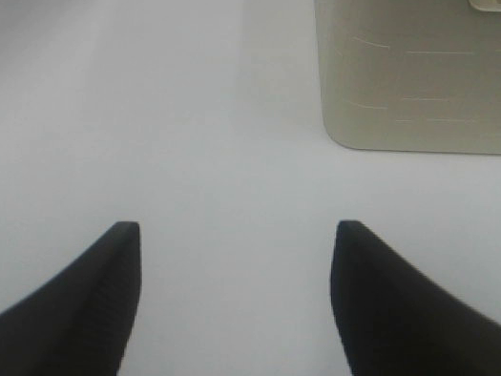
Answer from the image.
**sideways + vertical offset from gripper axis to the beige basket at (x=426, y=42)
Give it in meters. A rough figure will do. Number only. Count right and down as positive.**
+0.13, -0.01

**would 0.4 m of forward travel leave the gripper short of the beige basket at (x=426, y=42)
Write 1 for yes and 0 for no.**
0

